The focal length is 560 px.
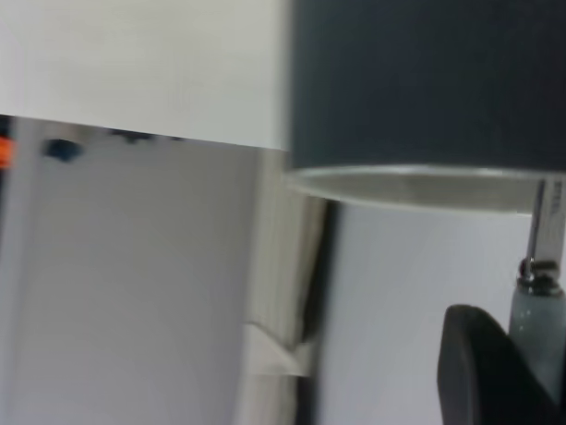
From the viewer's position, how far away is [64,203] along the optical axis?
1516mm

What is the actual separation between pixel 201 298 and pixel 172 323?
10.3cm

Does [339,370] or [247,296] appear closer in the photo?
[339,370]

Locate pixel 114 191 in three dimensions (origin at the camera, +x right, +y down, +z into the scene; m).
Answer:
(-0.455, -0.056, 1.535)

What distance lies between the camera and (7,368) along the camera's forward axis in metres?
1.490

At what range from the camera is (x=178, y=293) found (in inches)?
61.19

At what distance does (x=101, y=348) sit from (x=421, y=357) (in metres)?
1.008

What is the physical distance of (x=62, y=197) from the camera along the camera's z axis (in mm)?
1516

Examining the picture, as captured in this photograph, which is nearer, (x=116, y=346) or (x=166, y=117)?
(x=166, y=117)

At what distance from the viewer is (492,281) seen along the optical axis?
643 mm

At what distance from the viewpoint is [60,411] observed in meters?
1.501

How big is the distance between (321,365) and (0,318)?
860 millimetres

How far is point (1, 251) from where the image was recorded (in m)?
1.503

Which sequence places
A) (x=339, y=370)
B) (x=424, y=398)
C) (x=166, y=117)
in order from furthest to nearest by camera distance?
1. (x=339, y=370)
2. (x=424, y=398)
3. (x=166, y=117)

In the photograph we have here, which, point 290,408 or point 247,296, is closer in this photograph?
point 290,408

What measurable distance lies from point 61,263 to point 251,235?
0.509 metres

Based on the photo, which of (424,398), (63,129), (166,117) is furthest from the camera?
(63,129)

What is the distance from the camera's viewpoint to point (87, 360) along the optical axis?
151.4 centimetres

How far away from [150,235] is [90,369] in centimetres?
38.7

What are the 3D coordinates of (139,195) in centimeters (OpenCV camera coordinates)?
(-38.9, -4.6, 154.5)

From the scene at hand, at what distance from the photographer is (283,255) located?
127.9 cm

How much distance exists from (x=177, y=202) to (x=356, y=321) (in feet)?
2.273

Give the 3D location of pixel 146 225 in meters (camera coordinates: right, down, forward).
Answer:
(-0.372, 0.037, 1.546)
